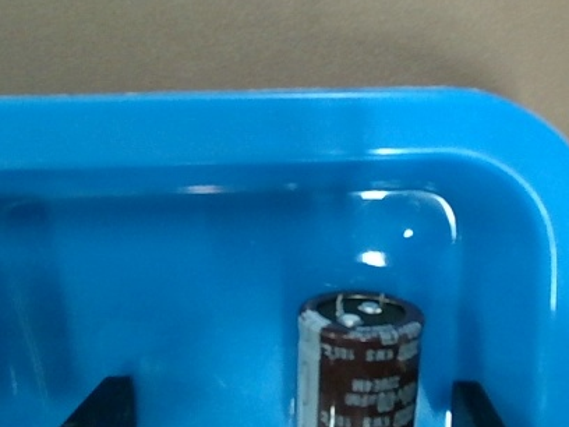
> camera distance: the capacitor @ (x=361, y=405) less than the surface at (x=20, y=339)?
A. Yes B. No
A
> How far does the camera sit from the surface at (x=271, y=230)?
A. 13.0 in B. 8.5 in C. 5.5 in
C
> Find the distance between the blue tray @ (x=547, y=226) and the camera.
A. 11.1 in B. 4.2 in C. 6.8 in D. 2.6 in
B
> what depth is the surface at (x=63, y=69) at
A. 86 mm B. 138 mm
B
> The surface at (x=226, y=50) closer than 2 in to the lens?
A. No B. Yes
A
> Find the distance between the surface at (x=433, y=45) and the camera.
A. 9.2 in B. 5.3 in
B
